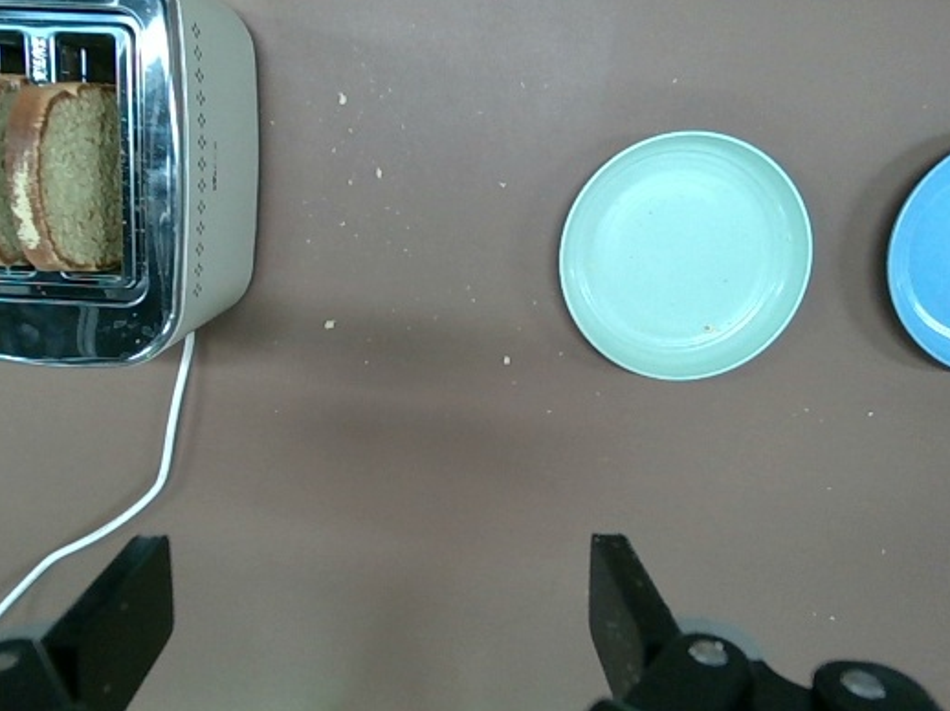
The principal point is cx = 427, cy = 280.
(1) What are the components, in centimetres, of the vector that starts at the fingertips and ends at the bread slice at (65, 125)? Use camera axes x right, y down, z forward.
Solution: (-18.2, -14.5, 21.1)
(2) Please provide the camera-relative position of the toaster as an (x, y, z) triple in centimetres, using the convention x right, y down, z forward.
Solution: (-20.6, -15.1, 38.3)
